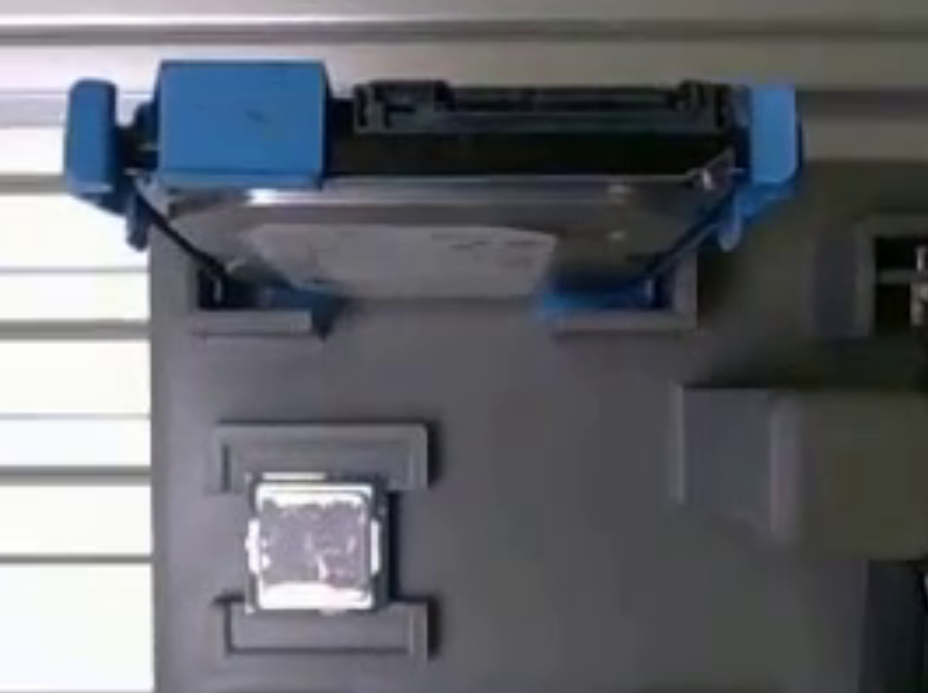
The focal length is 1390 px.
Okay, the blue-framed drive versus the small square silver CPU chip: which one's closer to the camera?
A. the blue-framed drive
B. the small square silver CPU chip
A
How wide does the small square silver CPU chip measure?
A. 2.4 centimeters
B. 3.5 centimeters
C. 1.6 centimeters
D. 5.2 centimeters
B
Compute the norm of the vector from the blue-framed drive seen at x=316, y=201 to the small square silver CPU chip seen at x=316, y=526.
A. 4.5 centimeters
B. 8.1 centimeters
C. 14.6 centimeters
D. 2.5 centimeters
C
